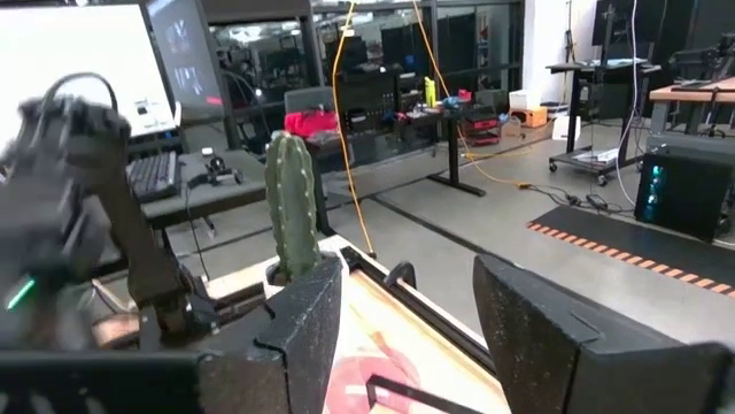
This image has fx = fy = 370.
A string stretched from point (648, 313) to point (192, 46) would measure 2.23 m.
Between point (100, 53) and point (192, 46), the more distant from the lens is point (100, 53).
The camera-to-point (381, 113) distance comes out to 2.64 m.
